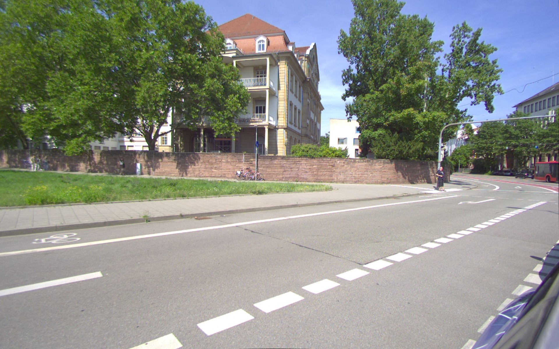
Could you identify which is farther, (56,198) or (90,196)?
(90,196)

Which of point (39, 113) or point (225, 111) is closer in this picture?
point (225, 111)

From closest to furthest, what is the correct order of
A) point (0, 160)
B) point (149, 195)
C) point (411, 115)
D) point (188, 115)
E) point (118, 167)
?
point (149, 195) < point (411, 115) < point (118, 167) < point (188, 115) < point (0, 160)

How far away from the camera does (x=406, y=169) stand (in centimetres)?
2847

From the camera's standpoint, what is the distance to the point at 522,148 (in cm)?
6547

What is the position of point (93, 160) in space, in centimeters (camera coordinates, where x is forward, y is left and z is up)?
(3046, 1922, 107)

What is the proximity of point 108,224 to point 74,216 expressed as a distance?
3.74 ft

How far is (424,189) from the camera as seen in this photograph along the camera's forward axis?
22.5 m

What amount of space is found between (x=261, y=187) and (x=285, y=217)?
25.2 feet

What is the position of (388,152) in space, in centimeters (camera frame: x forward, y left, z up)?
(2715, -1059, 171)

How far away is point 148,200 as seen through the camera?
10.9m

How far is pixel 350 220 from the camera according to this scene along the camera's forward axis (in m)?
8.71

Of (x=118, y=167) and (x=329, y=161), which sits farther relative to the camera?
(x=118, y=167)

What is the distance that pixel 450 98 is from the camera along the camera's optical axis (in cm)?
2954

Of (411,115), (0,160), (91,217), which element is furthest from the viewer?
(0,160)

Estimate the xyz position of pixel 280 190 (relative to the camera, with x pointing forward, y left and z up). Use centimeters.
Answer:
(1543, -24, -101)

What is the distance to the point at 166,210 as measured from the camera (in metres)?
9.04

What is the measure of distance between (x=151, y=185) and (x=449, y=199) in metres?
16.1

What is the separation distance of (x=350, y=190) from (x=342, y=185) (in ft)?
14.8

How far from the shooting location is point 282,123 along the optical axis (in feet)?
123

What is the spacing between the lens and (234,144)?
36742 mm

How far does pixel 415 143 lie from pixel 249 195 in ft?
65.2

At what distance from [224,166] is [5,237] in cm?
2005
